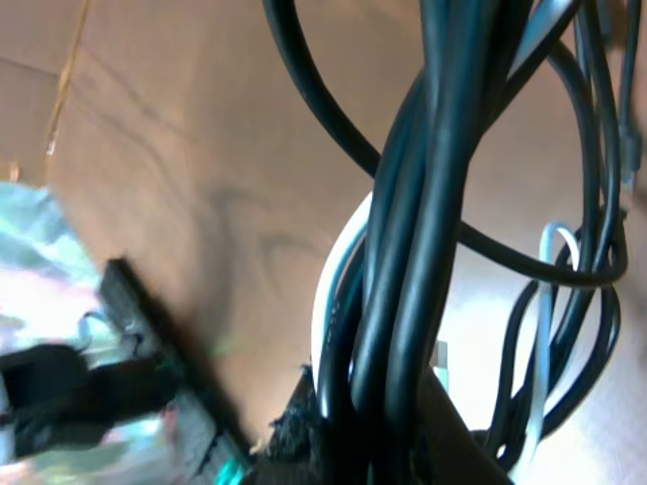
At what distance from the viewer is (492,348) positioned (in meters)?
0.270

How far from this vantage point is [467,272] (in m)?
0.284

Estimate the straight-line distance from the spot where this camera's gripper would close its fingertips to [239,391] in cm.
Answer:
37.0

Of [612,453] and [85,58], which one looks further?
[85,58]

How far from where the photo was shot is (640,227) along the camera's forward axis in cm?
22.0

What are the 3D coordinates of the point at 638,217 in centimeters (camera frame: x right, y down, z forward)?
(16.7, -1.3, 22.1)

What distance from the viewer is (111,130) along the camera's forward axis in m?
0.650

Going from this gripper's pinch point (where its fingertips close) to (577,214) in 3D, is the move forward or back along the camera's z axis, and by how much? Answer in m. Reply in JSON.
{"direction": "forward", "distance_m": 0.146}

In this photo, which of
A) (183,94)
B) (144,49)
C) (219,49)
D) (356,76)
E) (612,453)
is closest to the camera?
(612,453)

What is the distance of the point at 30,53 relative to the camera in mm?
723

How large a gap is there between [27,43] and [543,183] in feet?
2.637

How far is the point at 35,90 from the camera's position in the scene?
0.757 metres

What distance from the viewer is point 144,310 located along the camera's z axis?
1.738 ft

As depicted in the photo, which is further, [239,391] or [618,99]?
[239,391]

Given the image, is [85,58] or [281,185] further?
[85,58]

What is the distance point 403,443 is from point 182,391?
442 millimetres

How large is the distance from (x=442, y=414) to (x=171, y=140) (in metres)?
0.534

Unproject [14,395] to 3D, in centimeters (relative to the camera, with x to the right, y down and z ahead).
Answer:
(-24.6, 12.2, 36.3)

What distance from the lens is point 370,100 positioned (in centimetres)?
34.2

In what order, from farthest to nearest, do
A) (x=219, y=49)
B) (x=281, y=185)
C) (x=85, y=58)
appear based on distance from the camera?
(x=85, y=58) → (x=219, y=49) → (x=281, y=185)

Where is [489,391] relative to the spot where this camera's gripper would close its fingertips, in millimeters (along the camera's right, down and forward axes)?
(100, 60, 176)

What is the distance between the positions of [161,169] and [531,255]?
0.451m

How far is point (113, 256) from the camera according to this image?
629mm

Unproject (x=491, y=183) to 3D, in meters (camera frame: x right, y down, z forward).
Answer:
(0.108, -0.038, 0.274)

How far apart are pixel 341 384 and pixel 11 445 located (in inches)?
15.01

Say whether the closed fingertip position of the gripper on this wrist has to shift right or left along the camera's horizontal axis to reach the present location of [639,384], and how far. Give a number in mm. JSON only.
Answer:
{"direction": "right", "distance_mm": 160}

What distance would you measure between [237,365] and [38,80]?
2.074 ft
